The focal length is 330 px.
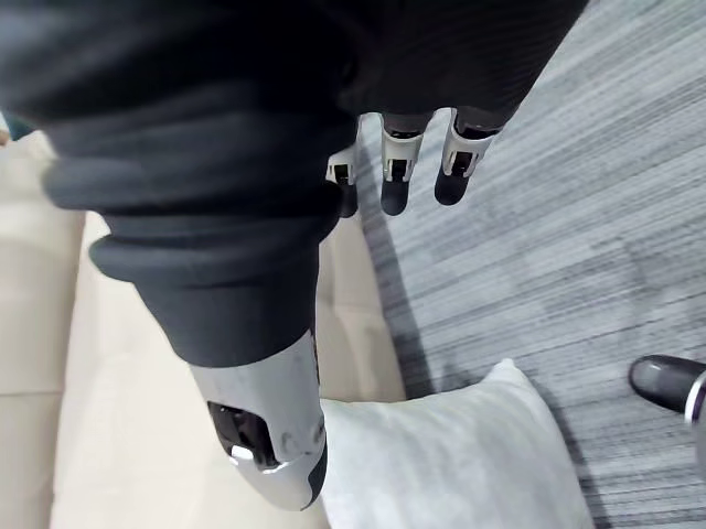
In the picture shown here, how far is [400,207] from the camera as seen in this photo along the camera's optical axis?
0.19 m

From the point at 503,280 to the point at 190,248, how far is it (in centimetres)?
61.6

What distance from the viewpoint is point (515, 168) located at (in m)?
0.62

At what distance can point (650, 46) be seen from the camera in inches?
21.31

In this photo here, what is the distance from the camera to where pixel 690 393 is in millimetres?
420

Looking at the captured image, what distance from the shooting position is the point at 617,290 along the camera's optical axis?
1.628 feet

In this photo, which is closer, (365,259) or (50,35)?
(50,35)

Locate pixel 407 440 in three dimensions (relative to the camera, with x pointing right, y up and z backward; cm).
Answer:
(6.5, -16.9, -34.5)

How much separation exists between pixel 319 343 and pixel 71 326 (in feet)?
1.95

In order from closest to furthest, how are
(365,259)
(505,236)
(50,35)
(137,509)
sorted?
(50,35), (137,509), (505,236), (365,259)

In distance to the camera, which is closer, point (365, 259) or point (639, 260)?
point (639, 260)

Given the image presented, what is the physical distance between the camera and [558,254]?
55.0 cm

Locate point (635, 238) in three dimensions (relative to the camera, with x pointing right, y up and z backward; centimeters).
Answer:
(43.6, 5.8, -49.7)

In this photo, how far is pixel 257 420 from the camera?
2.56 inches

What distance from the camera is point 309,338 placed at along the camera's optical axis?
0.07 meters

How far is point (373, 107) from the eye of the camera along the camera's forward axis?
0.07 metres

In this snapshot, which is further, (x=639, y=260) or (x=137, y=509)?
(x=639, y=260)

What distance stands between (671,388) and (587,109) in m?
0.46

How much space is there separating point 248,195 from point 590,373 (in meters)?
0.60

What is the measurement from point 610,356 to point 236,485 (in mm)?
521

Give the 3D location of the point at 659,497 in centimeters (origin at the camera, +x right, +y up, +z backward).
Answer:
(40.5, -28.5, -41.8)

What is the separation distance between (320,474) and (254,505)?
29.4 cm

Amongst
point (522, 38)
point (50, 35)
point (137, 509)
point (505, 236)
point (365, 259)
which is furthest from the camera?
point (365, 259)
